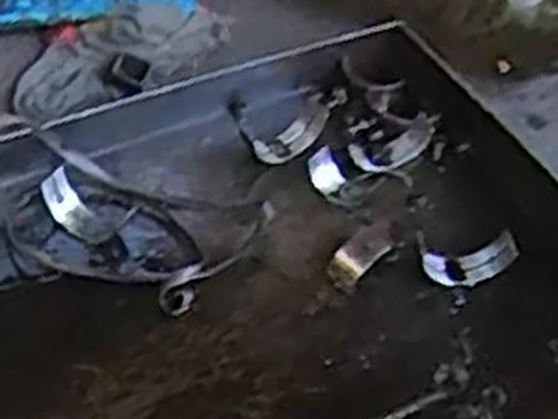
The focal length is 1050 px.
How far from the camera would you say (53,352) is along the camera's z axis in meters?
0.745

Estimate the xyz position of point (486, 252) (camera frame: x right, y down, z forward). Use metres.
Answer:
(0.157, 0.034, 0.828)

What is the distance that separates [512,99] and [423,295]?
27.4 cm

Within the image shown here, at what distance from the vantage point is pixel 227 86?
89.5 cm

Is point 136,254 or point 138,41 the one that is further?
point 138,41

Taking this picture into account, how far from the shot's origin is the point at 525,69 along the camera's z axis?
1012 millimetres

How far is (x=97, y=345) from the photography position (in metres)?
0.751

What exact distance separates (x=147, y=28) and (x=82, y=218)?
8.09 inches

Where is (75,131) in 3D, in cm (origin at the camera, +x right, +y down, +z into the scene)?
(-16.1, -6.2, 83.1)

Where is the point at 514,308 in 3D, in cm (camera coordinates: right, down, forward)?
(17.4, 7.4, 80.5)

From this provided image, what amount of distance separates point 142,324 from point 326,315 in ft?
0.447

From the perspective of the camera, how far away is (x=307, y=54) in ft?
3.075

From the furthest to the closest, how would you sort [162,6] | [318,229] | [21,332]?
[162,6] > [318,229] > [21,332]

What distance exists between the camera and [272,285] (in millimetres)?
792

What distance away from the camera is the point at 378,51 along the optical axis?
0.962 m

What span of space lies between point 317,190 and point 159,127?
14.2 centimetres

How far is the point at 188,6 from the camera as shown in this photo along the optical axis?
0.945 m

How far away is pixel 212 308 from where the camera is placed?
2.531 ft

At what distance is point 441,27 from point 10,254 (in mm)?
440

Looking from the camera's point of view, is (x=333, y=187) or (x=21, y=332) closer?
(x=21, y=332)

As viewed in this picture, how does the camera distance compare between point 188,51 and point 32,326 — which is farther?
point 188,51

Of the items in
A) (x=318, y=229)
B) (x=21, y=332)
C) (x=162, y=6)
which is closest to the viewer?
(x=21, y=332)

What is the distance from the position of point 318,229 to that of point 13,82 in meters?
0.299
